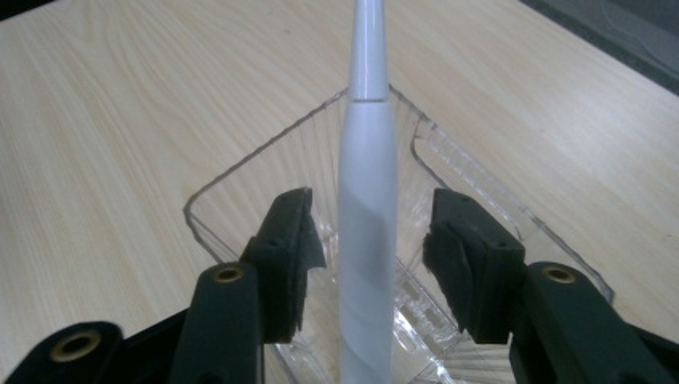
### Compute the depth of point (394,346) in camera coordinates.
19.9 cm

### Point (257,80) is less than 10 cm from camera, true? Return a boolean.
false

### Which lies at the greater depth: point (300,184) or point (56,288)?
point (56,288)

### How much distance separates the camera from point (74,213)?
24.1 cm

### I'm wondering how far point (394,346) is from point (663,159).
24.5 cm

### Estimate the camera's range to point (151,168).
25.7 cm

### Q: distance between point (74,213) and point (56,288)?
5.2 cm

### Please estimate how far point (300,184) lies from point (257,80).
17.2 cm

